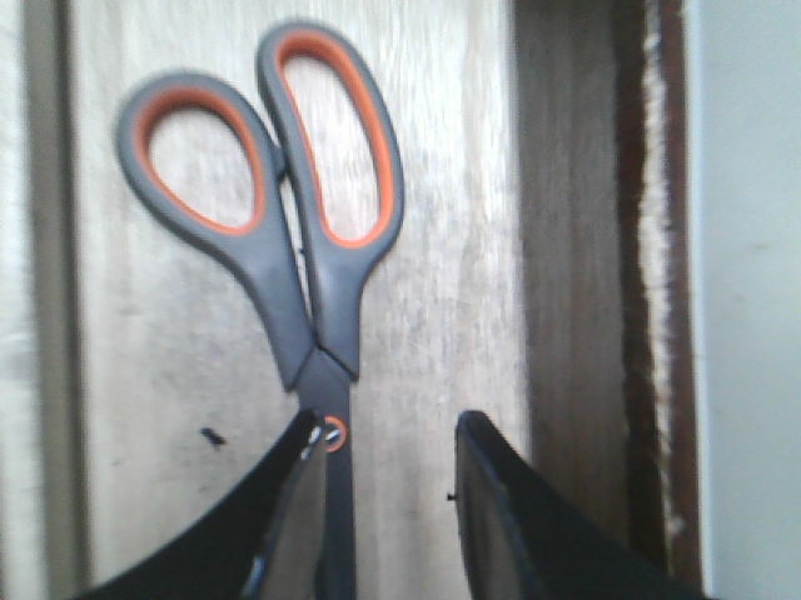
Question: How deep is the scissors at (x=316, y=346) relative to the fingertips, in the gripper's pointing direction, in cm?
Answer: 6.2

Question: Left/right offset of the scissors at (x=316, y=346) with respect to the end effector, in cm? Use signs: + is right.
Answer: -2.6

